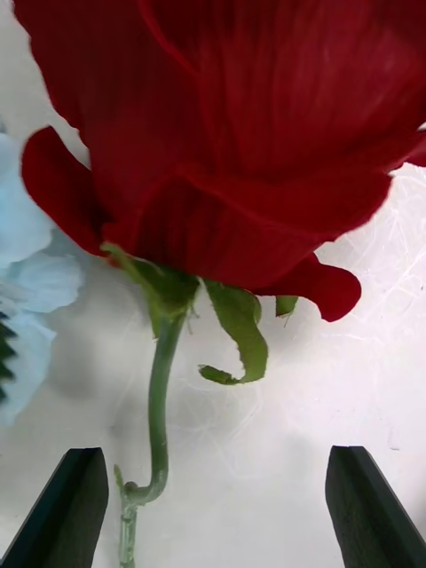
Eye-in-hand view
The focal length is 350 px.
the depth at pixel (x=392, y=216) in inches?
approx. 4.7 inches
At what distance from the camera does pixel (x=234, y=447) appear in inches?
approx. 5.2 inches
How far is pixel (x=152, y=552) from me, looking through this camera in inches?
approx. 5.4 inches
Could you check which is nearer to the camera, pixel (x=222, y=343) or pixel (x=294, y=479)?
pixel (x=222, y=343)
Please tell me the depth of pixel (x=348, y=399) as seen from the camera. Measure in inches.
approx. 5.3 inches
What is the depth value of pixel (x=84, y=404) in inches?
approx. 4.6 inches
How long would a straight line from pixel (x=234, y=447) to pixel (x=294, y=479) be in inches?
approx. 1.2 inches
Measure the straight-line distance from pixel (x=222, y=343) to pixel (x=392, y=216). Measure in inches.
approx. 2.9 inches
